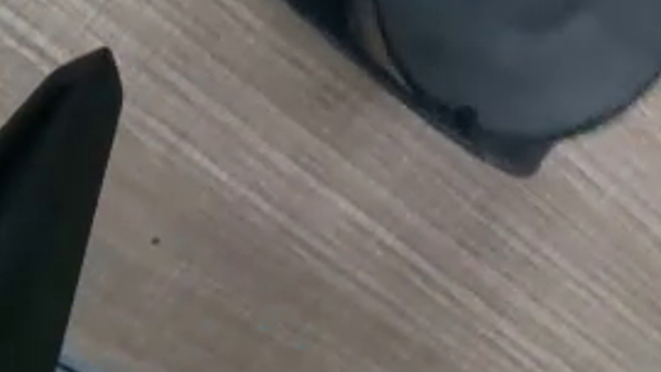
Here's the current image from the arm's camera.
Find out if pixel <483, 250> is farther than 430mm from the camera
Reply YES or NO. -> NO
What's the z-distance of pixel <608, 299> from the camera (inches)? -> 9.6in
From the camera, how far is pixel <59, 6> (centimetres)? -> 19.3cm
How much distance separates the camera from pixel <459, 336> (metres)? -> 0.240m
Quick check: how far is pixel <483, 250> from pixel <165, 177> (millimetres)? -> 92mm
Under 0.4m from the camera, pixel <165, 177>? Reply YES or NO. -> YES
